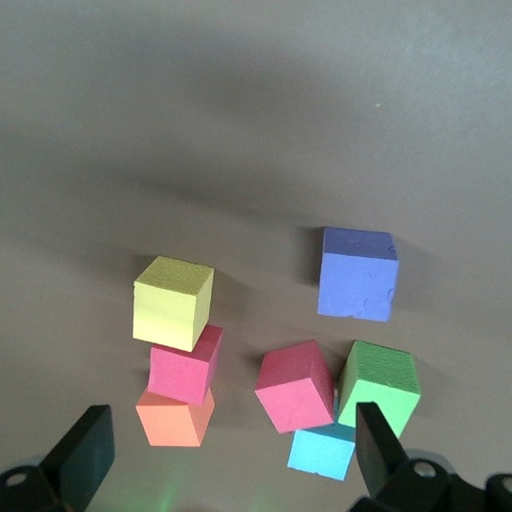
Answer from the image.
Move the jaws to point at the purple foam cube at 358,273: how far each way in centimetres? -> 8.9 cm to the right; 2.8 cm up
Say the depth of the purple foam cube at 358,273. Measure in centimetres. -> 32.9 cm
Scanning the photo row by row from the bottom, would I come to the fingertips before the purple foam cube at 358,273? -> yes
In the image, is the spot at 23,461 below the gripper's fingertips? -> yes
